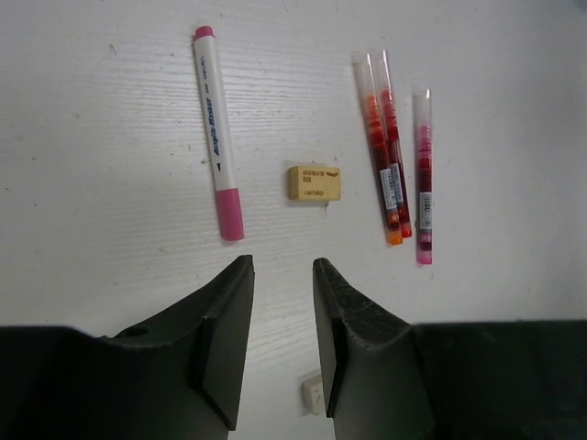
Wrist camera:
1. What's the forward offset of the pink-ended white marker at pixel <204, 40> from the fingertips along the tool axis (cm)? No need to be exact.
12cm
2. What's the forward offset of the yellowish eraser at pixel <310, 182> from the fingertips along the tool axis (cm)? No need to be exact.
8cm
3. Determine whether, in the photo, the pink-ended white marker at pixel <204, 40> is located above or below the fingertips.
Above
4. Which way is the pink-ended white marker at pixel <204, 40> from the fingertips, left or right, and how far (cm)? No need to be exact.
Left: 4cm
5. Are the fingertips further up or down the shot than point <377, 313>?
Up
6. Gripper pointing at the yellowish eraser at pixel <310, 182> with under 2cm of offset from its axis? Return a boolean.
False
